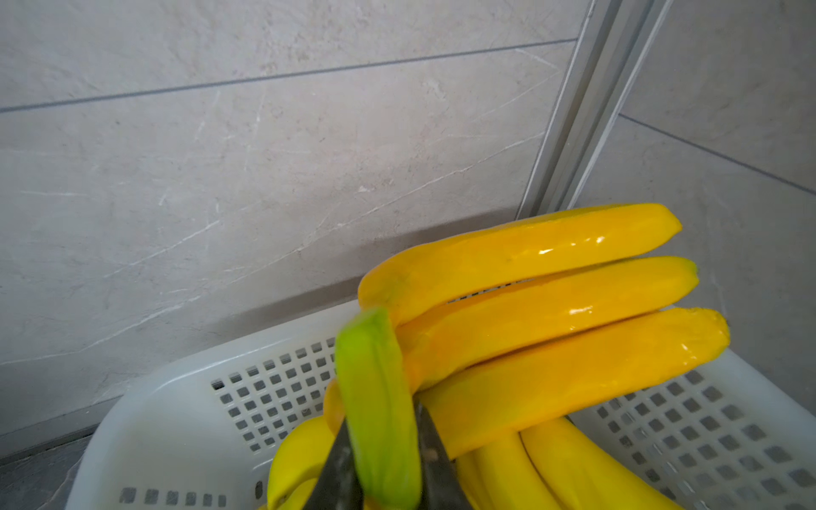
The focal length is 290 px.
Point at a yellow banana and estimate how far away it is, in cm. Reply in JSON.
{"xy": [599, 236], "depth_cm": 12.8}
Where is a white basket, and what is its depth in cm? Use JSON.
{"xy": [185, 441], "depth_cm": 16.9}
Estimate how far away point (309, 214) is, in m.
0.230
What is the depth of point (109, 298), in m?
0.211
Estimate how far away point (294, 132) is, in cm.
19.0
